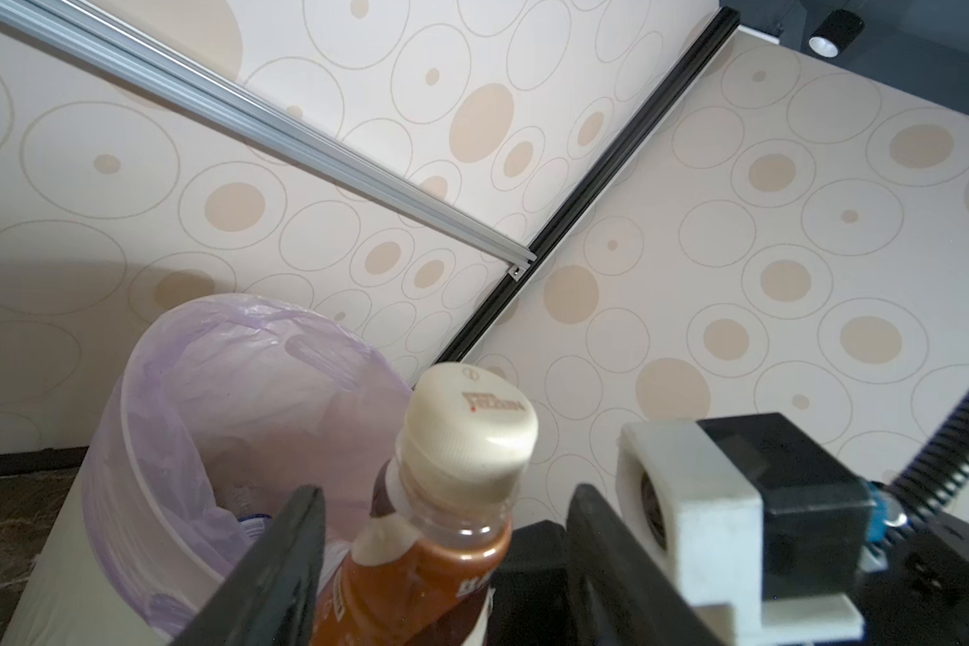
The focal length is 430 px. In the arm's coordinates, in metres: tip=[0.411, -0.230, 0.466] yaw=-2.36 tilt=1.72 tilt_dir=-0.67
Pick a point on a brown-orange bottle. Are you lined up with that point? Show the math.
Brown-orange bottle: pixel (409, 591)
Where the gripper would land if lowered straight down: (441, 511)
Gap right in the picture ~ 0.005 m (measured parallel to the ground, though from here the point appears left of the landing spot)
Gap up in the picture ~ -0.002 m
Picture right, in the arm's axes = (cos(yaw), sin(yaw)) = (cos(-2.36), sin(-2.36)) = (-0.710, -0.704)
Picture up, in the arm's axes = (-sin(yaw), cos(yaw)) = (0.704, -0.710)
Move = gap right * picture right + gap up * picture up = 0.005 * (-0.710, -0.704) + (-0.002) * (0.704, -0.710) = (-0.005, -0.002) m
Target = tip + move = (0.411, -0.230) + (-0.005, -0.002) = (0.406, -0.232) m
Length of the move = sqrt((-0.005)**2 + (-0.002)**2) = 0.005 m
Lined up (within 0.02 m)? 0.005 < 0.02, so yes
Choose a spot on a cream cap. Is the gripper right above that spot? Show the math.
Cream cap: pixel (468, 435)
Where the gripper would land if lowered straight down: (441, 511)
Gap right in the picture ~ -0.005 m (measured parallel to the ground, though from here the point appears right of the landing spot)
Gap up in the picture ~ 0.002 m
Picture right, in the arm's axes = (cos(yaw), sin(yaw)) = (cos(-2.36), sin(-2.36)) = (-0.710, -0.704)
Picture up, in the arm's axes = (-sin(yaw), cos(yaw)) = (0.704, -0.710)
Move = gap right * picture right + gap up * picture up = -0.005 * (-0.710, -0.704) + 0.002 * (0.704, -0.710) = (0.005, 0.002) m
Target = tip + move = (0.411, -0.230) + (0.005, 0.002) = (0.416, -0.228) m
Length of the move = sqrt(0.005**2 + 0.002**2) = 0.005 m
Lined up (within 0.02 m)? 0.005 < 0.02, so yes
